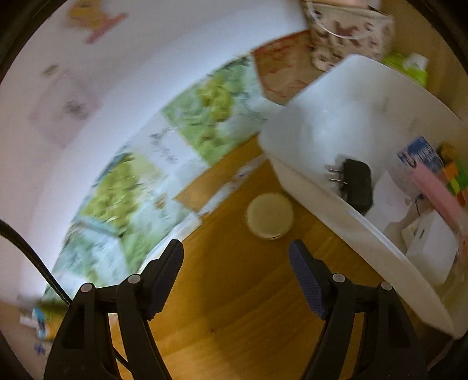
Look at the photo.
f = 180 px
Question: the round cream tin, width
Answer: 0.055 meters

Question: Tell me the distance between the camera and the wooden worktop.
Answer: 0.175 meters

